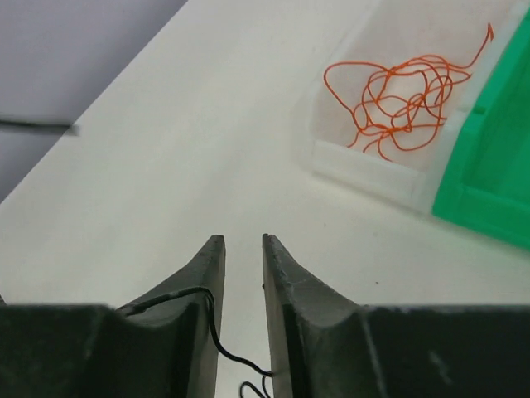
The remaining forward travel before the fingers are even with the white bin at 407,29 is 10 in.
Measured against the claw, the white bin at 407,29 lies right.
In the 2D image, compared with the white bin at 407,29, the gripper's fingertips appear lower.
